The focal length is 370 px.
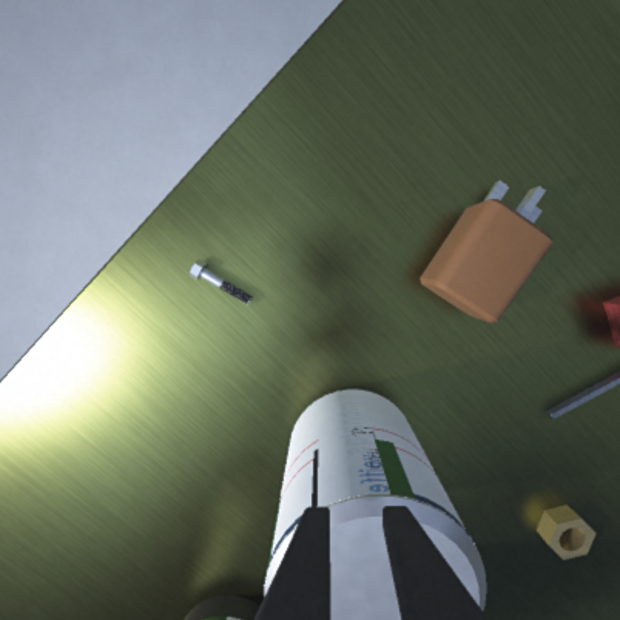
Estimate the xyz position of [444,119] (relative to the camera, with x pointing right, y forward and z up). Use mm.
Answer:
(72, 199, 100)

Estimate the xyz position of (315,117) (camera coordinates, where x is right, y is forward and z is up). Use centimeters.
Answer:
(0.4, 20.1, 9.9)

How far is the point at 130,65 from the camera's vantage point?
912mm

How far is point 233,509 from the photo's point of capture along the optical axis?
0.751 feet

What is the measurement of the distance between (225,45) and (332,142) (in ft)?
2.909

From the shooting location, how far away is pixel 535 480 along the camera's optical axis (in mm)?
220

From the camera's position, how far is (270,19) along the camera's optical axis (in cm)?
88.9

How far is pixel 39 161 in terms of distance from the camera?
945 mm

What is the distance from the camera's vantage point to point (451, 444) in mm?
219

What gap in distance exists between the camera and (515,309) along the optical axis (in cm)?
20.8

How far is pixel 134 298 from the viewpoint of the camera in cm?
21.6
